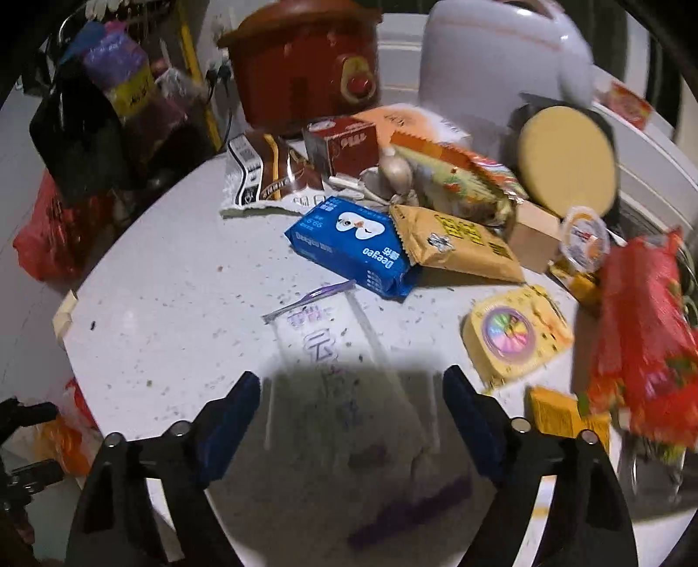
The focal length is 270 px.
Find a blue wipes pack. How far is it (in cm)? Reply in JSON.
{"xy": [350, 239], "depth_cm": 14.9}
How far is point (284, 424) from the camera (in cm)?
11.8
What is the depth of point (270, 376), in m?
0.13
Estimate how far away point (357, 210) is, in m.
0.16
